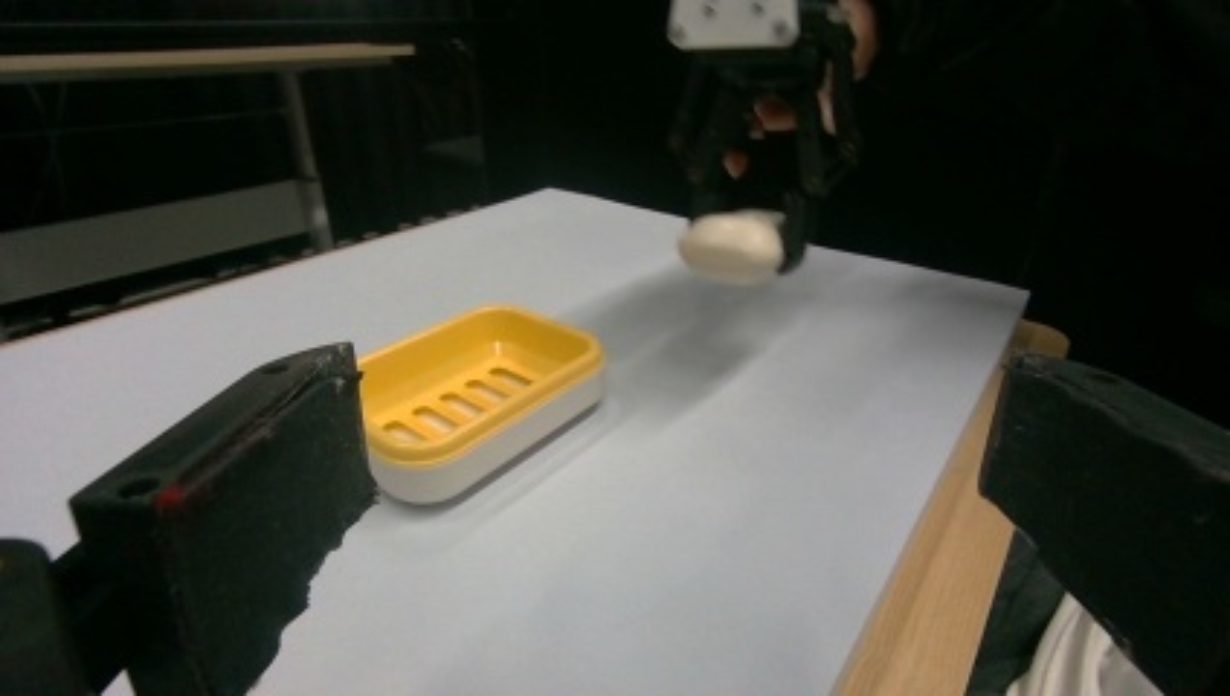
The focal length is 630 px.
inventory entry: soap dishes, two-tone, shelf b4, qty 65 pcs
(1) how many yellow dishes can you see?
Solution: there's just one yellow dish.
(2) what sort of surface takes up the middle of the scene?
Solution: a pale, smooth tabletop
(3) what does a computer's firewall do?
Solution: blocks unwanted network traffic
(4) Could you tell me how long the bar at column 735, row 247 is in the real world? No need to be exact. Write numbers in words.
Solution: Forty-nine millimetres.
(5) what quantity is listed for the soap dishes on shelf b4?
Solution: the entry lists 65 pcs.
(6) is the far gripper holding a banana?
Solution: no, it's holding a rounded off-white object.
